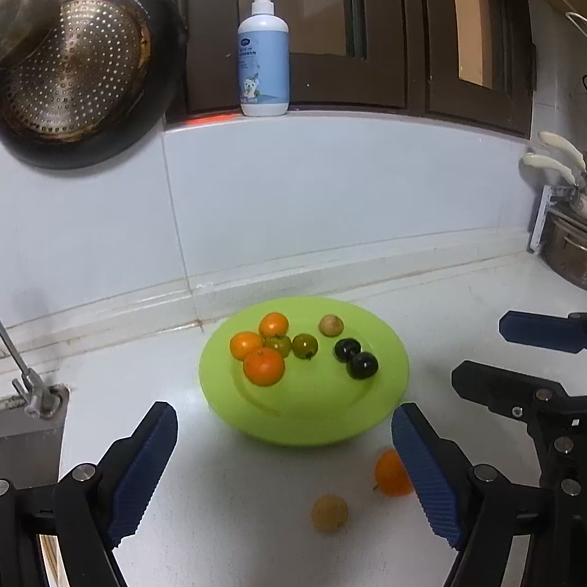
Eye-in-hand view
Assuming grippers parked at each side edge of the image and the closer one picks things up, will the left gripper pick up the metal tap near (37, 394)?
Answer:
Yes
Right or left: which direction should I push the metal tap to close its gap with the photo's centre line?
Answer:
Right
